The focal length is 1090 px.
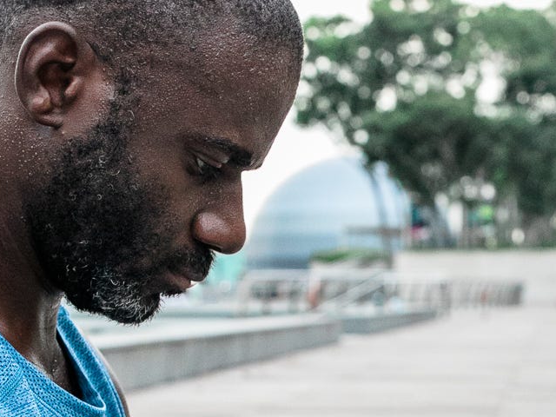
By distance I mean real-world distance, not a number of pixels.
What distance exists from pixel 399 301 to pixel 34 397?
24.3 metres

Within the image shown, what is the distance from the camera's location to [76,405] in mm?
1013

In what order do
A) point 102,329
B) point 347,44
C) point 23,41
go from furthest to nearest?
1. point 347,44
2. point 102,329
3. point 23,41

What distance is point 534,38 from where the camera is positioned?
4227 centimetres

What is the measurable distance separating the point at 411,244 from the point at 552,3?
38.9 ft

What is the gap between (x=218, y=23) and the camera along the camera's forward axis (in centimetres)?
97

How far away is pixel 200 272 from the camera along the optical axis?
3.34ft

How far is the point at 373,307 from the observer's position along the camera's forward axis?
75.8 feet

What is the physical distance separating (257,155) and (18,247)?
23cm

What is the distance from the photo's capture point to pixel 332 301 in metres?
25.0

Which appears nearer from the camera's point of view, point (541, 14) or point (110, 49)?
point (110, 49)

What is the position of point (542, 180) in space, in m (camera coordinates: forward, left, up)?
(42.23, -10.39, 1.11)

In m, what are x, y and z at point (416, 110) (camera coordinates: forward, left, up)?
(38.94, -4.96, 3.51)

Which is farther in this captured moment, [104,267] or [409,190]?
[409,190]

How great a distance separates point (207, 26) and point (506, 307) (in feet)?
121

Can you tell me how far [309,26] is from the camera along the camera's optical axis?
41905 millimetres

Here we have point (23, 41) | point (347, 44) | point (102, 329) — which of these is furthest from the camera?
point (347, 44)

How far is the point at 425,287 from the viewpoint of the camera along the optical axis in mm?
34290

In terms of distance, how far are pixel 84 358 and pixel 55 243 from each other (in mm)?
271

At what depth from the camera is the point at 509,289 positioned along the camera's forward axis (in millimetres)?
37925

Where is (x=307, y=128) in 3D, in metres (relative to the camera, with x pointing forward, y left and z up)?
(42.16, -1.16, 3.09)

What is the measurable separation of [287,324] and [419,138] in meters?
27.7

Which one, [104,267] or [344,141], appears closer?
[104,267]
